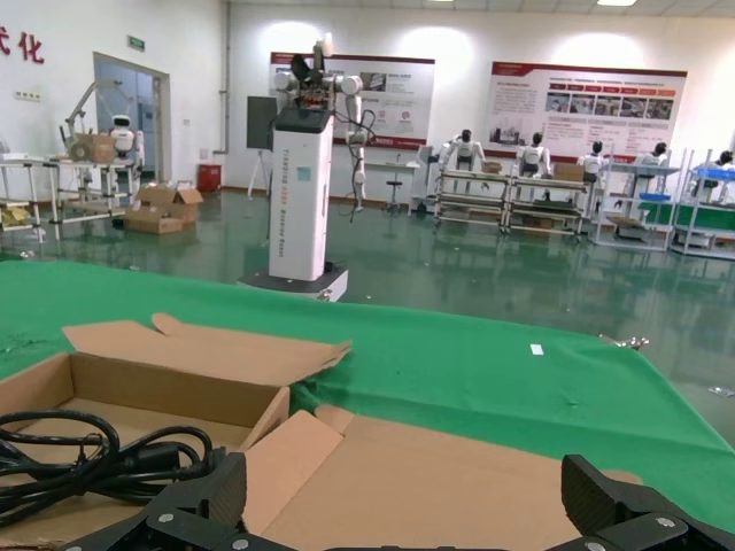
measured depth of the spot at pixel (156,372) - 0.5 meters
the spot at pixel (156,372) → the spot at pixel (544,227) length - 6.0 meters
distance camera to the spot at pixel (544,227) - 5.8 meters
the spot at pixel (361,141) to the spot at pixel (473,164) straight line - 3.5 meters
